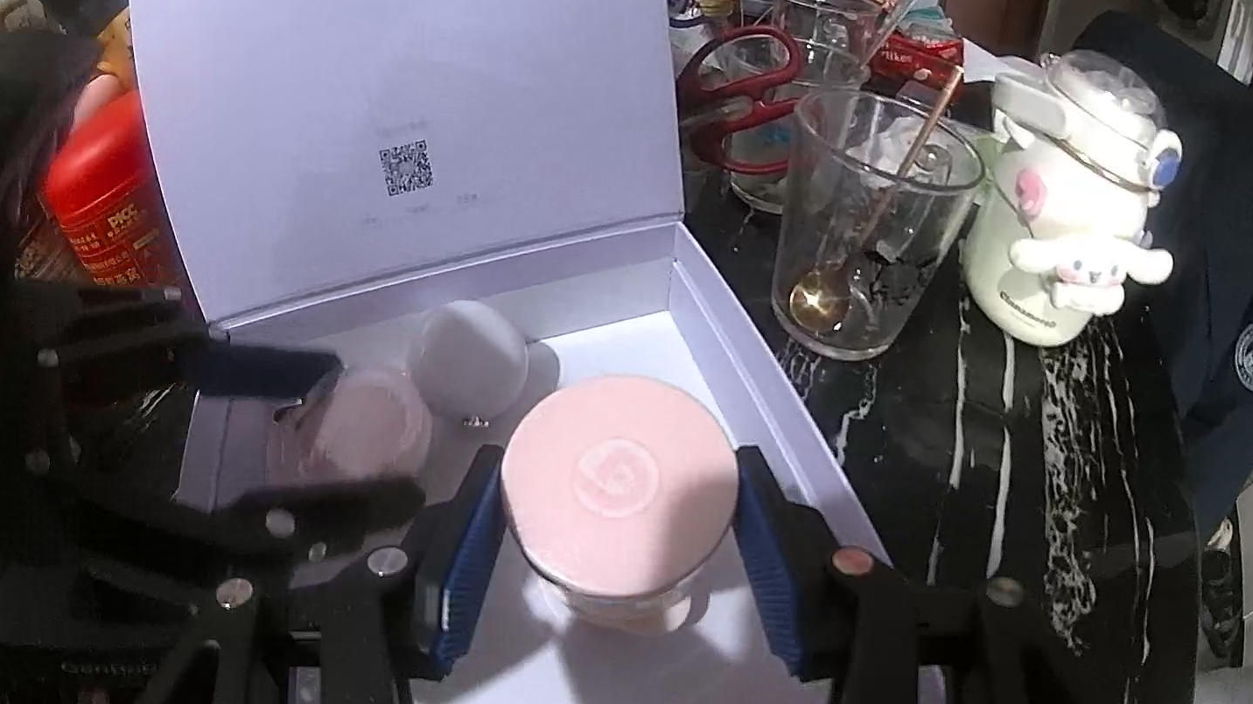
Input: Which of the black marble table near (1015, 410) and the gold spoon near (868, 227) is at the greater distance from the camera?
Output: black marble table
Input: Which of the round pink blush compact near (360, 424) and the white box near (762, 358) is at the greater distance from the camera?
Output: white box
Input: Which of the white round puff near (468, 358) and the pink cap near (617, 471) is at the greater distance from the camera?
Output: white round puff
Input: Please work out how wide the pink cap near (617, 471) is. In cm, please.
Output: 4.7
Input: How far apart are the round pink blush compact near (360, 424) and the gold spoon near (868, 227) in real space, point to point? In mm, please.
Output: 194
